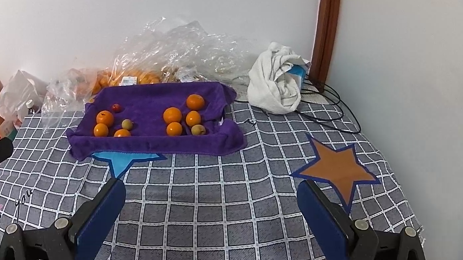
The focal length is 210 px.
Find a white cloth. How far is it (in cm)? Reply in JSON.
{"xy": [273, 89], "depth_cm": 44.8}
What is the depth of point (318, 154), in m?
0.369
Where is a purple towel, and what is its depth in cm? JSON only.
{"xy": [143, 103], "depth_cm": 51.4}
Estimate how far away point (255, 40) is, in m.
0.633
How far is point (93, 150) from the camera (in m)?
0.375
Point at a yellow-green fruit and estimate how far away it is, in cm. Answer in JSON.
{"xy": [197, 130], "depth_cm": 40.3}
